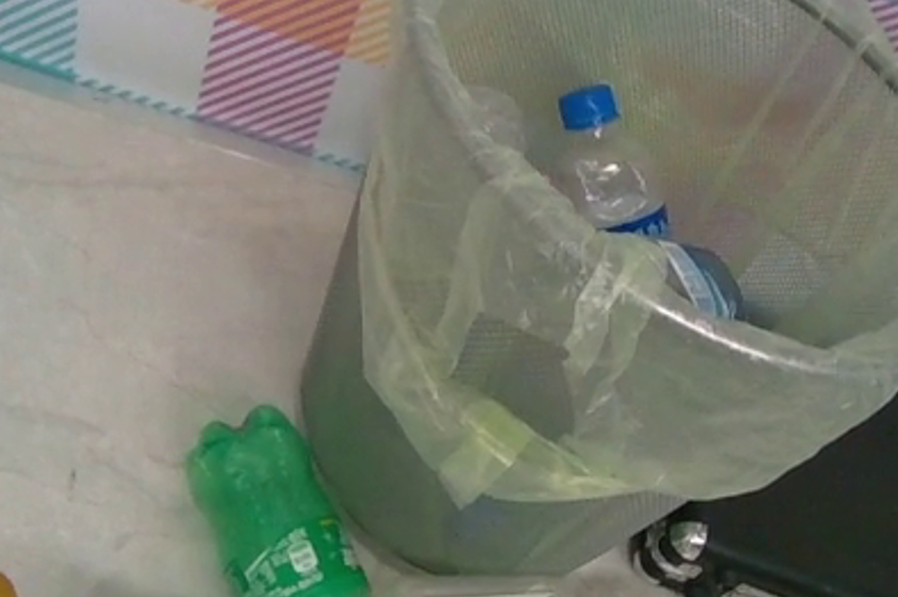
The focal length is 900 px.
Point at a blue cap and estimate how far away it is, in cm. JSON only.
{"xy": [584, 108], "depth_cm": 48.4}
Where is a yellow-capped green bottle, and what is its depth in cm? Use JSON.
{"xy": [290, 563], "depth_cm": 41.0}
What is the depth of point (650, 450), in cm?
30.6
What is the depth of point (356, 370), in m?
0.408
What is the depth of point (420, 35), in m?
0.302
